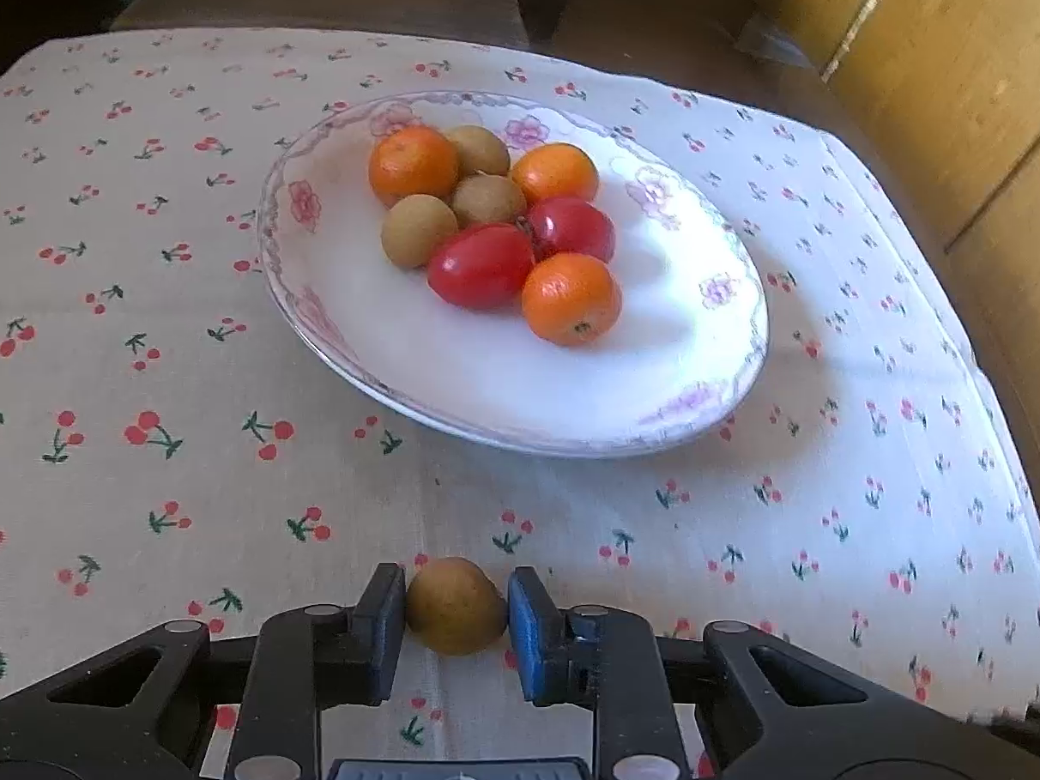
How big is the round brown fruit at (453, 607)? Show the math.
Actual size ≈ 2.2 cm
Edge pixels: (421, 638), (487, 577)
Size in the image = √((487 − 421)² + (638 − 577)²) = 90 px
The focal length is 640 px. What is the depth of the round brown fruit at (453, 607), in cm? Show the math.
Depth = focal length × actual size / size in the image = 640 × 2.2 / 90 = 15.6 cm
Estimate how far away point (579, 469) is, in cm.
20.6
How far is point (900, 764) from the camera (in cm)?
5.2
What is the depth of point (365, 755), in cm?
14.9
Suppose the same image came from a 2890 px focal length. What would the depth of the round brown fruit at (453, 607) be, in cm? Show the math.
Depth = focal length × actual size / size in the image = 2890 × 2.2 / 90 = 70.6 cm
